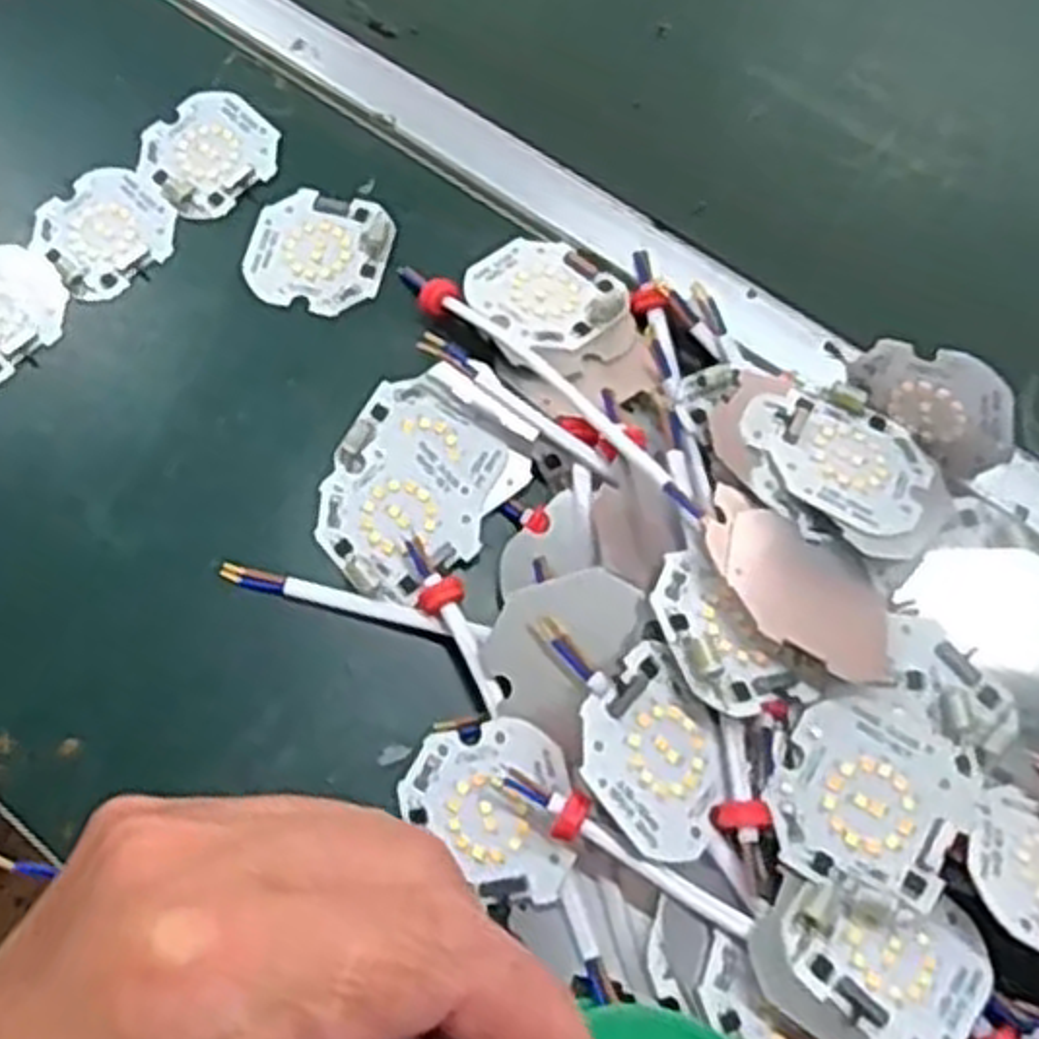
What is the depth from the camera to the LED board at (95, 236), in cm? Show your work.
Edges: (56, 269), (160, 189)
Real size across the line of sight ≈ 4.6 cm
Size in pixels = √((160 − 56)² + (269 − 189)²) = 131 px
Focal length ≈ 1210 px
Depth = focal length × real size / size in pixels = 1210 × 4.6 / 131 = 42.5 cm
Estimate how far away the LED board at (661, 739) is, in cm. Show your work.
Edges: (652, 641), (652, 860)
Real size across the line of sight ≈ 5.7 cm
Size in pixels = 860 − 641 = 219 px
Depth = focal length × real size / size in pixels = 1210 × 5.7 / 219 = 31.5 cm
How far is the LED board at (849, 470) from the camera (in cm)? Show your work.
Edges: (740, 415), (926, 519)
Real size across the line of sight ≈ 6.3 cm
Size in pixels = √((926 − 740)² + (519 − 415)²) = 213 px
Depth = focal length × real size / size in pixels = 1210 × 6.3 / 213 = 35.8 cm
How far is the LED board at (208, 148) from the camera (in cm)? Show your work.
Edges: (165, 197), (256, 109)
Real size across the line of sight ≈ 4.6 cm
Size in pixels = √((256 − 165)² + (197 − 109)²) = 127 px
Depth = focal length × real size / size in pixels = 1210 × 4.6 / 127 = 43.8 cm
